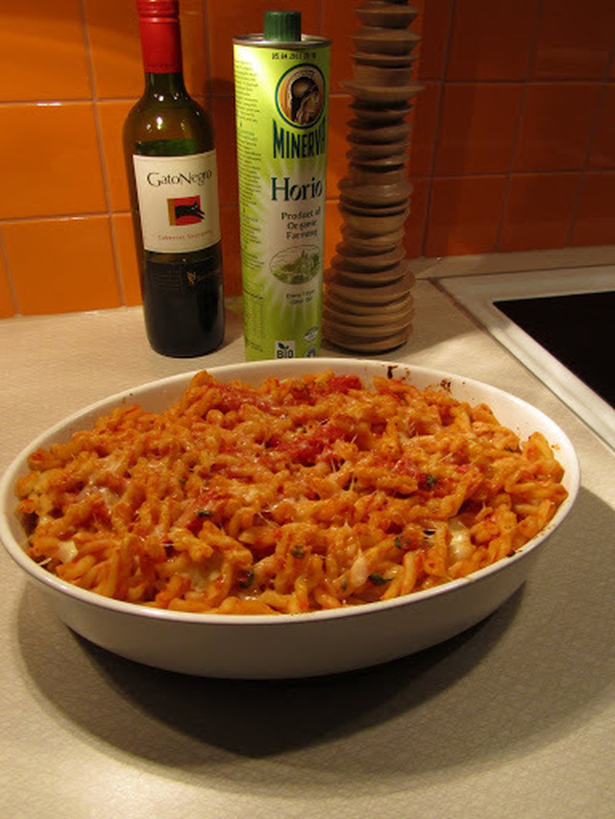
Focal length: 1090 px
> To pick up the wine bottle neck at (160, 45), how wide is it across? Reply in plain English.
Roughly 3.3 centimetres.
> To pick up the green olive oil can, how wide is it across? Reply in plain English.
Roughly 7.1 centimetres.
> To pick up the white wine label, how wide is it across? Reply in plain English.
Roughly 8.4 centimetres.
